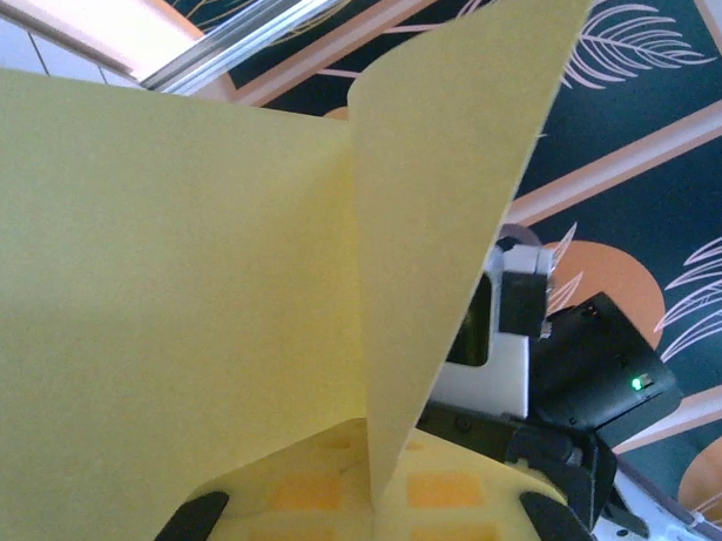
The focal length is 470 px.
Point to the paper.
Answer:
(163, 283)

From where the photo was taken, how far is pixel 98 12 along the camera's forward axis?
563mm

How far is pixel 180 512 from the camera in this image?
0.197ft

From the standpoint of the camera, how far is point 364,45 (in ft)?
2.33

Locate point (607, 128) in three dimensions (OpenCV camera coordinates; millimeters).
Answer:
(339, -195, 635)

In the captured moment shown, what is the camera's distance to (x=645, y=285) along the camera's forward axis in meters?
0.64

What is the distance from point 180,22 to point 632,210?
2.237ft

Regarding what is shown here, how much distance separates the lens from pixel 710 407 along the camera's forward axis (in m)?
0.64

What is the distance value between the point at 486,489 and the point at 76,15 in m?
0.69

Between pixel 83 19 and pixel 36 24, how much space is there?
54 millimetres

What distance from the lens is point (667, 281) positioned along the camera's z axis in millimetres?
635

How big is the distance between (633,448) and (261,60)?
0.81m

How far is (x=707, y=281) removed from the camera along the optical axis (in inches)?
24.76

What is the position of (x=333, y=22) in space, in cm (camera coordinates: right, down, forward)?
(-4.2, -38.2, 71.4)

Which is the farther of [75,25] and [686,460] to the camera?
[686,460]

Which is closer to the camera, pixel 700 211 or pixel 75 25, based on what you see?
pixel 75 25

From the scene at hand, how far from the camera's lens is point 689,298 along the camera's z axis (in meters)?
0.63

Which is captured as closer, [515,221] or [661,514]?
[661,514]
